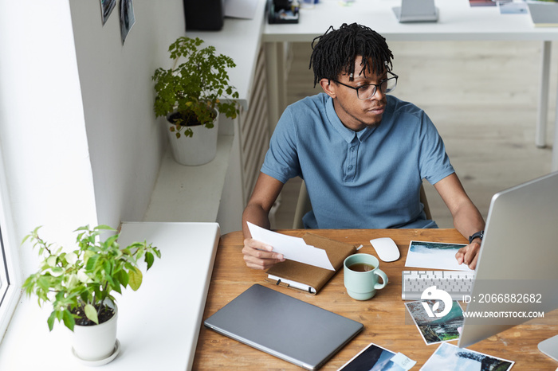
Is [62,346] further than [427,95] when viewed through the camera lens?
No

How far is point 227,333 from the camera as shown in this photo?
143 centimetres

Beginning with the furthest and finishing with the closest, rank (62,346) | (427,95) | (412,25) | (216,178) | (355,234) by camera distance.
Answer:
(427,95), (412,25), (216,178), (355,234), (62,346)

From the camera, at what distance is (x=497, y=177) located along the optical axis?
12.6 feet

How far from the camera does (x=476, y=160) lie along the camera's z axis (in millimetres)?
4031

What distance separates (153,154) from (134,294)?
2.60 ft

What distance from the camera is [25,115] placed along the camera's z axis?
146 cm

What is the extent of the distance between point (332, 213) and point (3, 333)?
40.0 inches

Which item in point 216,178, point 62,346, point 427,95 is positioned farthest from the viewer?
point 427,95

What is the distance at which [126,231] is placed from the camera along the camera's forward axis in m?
1.75

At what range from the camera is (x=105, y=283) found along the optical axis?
1242mm

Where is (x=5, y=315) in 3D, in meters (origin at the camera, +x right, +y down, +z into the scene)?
(-0.59, 0.28, 1.47)

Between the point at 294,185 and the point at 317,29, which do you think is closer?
the point at 317,29

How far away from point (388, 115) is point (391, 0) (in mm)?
1802

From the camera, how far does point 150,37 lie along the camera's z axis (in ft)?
7.38

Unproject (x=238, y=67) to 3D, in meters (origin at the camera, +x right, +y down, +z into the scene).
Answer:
(-0.16, -0.48, 2.77)

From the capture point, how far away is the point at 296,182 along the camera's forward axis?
397cm

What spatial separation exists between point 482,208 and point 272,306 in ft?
7.82

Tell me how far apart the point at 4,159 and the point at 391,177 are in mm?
1078

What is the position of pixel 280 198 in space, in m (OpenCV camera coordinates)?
(0.01, 0.07, 3.78)

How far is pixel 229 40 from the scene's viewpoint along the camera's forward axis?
10.1 ft

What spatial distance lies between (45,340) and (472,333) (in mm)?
863

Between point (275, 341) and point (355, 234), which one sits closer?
point (275, 341)
